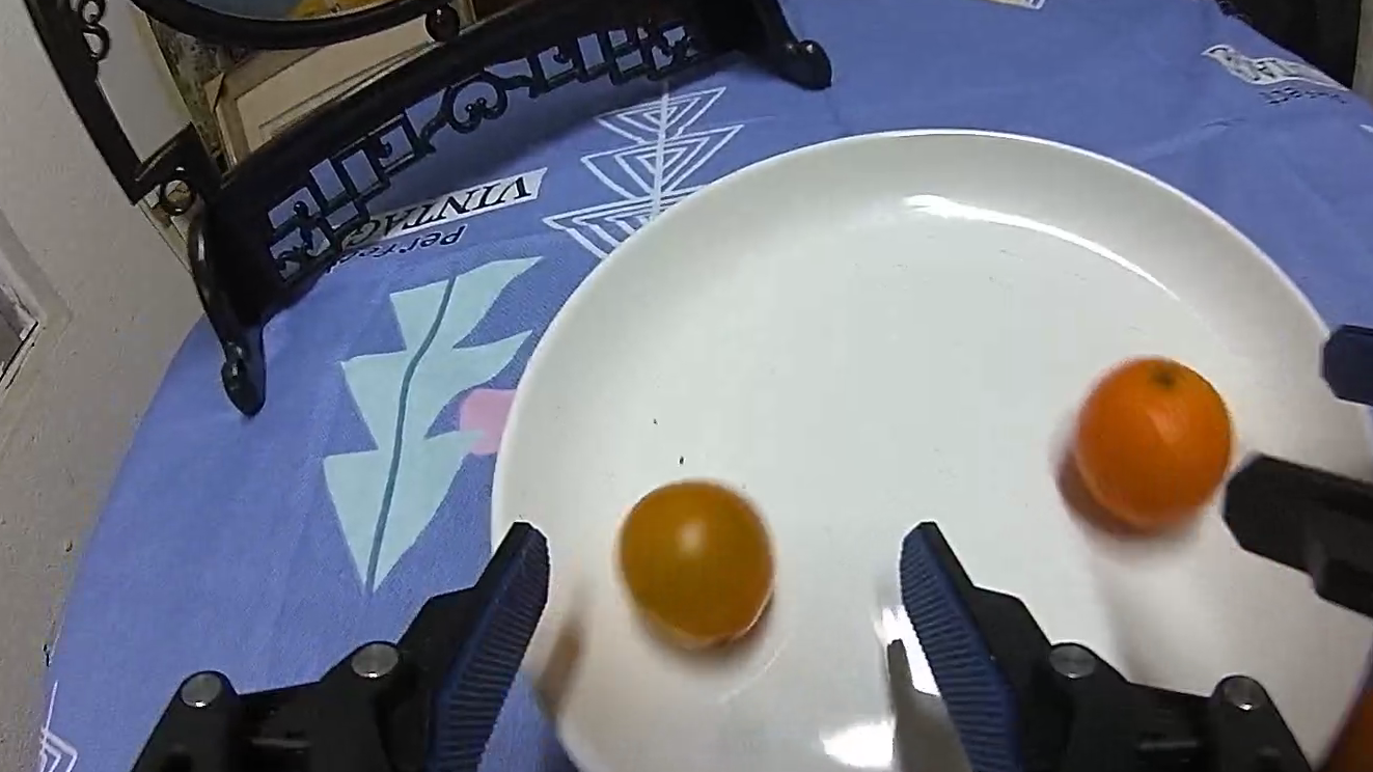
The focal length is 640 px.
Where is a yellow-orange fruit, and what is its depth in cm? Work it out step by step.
Location: (696, 561)
Endpoints: (618, 567), (774, 567)
Size in the image = 774 − 618 = 156 px
Real size ≈ 3.3 cm
Depth = focal length × real size / size in the image = 640 × 3.3 / 156 = 13.5 cm
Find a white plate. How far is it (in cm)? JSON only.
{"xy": [940, 274], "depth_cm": 21.4}
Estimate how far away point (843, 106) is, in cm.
33.0
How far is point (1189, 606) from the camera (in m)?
0.123
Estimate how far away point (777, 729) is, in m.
0.129
